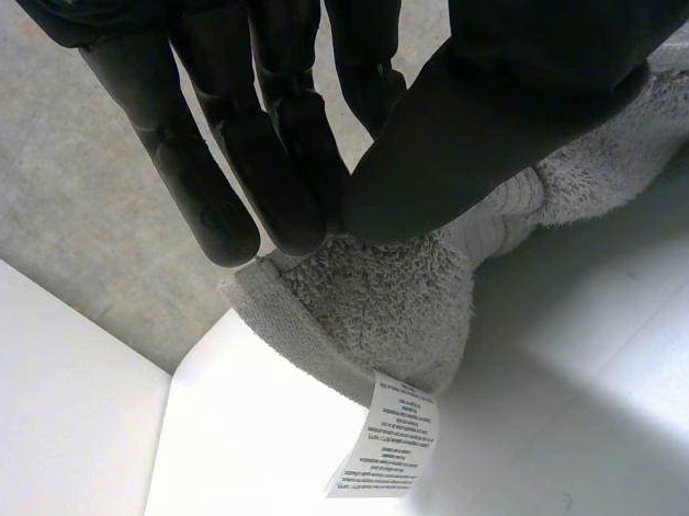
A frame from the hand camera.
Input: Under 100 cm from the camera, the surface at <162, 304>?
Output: yes
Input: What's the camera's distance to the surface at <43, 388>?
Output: about 46.3 cm
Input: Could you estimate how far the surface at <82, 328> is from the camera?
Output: about 59.8 cm
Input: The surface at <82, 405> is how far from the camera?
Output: about 48.3 cm
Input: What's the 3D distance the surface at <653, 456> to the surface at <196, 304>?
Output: about 63.2 cm
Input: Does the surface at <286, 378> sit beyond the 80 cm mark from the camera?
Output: no
